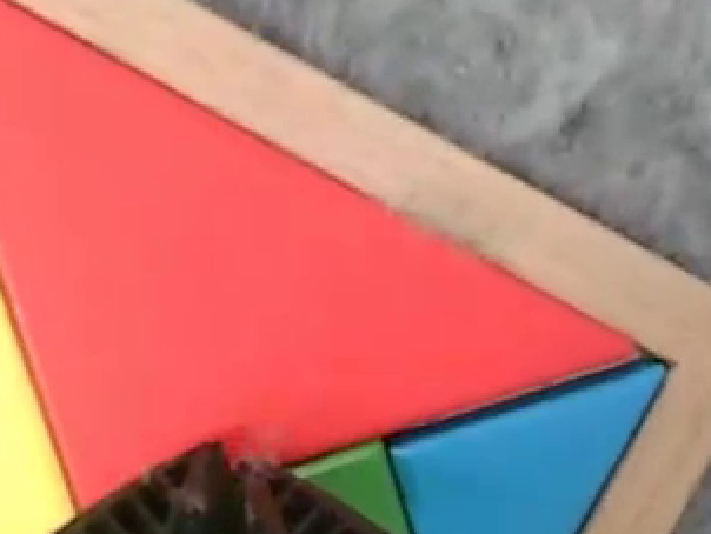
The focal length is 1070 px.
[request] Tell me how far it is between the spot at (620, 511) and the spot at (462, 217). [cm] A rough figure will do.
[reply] 4cm
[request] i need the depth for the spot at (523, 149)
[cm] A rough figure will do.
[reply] 14cm
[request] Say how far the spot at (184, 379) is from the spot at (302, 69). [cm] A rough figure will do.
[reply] 4cm
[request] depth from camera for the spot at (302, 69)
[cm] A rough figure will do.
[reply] 12cm
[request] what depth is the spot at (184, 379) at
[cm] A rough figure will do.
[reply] 12cm
